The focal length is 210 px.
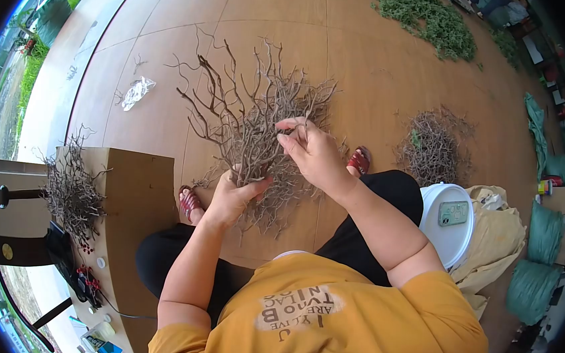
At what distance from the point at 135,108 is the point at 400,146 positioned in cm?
130.5

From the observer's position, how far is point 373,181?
1.373ft

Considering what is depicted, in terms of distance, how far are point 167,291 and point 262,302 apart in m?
0.191

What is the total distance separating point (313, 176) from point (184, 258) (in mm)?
263

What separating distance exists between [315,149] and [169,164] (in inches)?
19.04

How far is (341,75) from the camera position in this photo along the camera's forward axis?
845 millimetres

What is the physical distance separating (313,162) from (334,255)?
24.8 centimetres

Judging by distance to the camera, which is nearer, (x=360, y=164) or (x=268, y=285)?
(x=268, y=285)

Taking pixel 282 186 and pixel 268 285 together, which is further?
pixel 282 186

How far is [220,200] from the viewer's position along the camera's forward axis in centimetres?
32.8

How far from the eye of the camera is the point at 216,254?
348mm

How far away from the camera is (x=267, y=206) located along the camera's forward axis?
2.663 feet

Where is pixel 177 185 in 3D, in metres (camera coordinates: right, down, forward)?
(-0.456, 0.038, 0.808)

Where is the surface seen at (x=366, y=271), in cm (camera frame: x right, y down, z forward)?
(17.8, 20.0, 37.4)

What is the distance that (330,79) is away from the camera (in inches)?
32.78

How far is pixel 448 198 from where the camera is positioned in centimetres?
50.3

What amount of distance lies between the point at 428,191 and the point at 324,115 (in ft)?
1.693

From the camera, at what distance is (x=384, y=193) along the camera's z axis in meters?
0.392

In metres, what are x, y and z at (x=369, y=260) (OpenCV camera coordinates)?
(0.182, 0.174, 0.375)

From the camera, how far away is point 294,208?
2.654 ft
